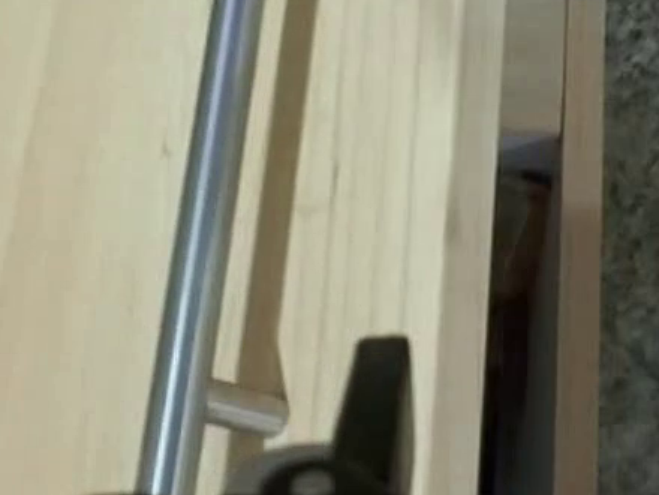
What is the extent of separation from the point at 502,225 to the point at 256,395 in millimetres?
263

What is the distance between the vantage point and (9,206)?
38.3 centimetres

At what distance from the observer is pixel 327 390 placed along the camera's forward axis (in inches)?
9.75

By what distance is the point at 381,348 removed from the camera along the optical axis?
0.150 metres

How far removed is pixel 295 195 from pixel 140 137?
0.255 ft

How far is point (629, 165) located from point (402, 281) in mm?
508

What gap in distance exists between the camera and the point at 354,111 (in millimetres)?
263

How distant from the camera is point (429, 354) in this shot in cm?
22.8

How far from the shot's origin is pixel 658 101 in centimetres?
72.3

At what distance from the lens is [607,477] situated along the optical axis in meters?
0.643

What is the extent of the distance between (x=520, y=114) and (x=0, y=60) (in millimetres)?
191

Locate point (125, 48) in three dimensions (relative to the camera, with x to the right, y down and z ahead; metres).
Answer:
(-0.061, -0.061, 0.353)

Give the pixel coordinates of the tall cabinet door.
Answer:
(69, 180)

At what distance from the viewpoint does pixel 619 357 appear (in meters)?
0.667

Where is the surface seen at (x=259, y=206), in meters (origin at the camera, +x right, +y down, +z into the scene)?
(-0.017, -0.010, 0.280)
